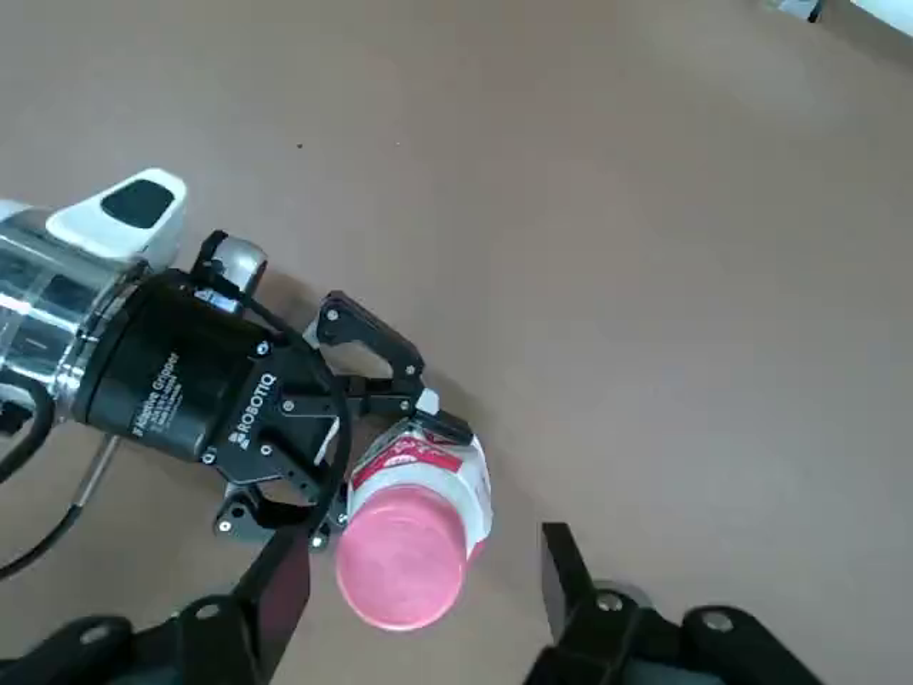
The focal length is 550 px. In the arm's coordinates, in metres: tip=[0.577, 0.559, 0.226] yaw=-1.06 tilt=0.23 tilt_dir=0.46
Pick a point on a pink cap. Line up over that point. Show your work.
Pink cap: at (401, 555)
Going straight down, the gripper lands at: (429, 530)
Offset right in the picture ≈ -0.009 m
Offset up in the picture ≈ -0.008 m
Picture right, in the arm's axes = (cos(yaw), sin(yaw)) = (cos(-1.06), sin(-1.06)) = (0.489, -0.872)
Picture up, in the arm's axes = (-sin(yaw), cos(yaw)) = (0.872, 0.489)
Move = offset right * picture right + offset up * picture up = -0.009 * (0.489, -0.872) + (-0.008) * (0.872, 0.489) = (-0.011, 0.004) m
Goal = tip + move = (0.577, 0.559) + (-0.011, 0.004) = (0.566, 0.563) m
Length of the move = sqrt((-0.011)^2 + 0.004^2) = 0.012 m
Lined up to begin with (within 0.02 m)? 0.012 < 0.02, so yes
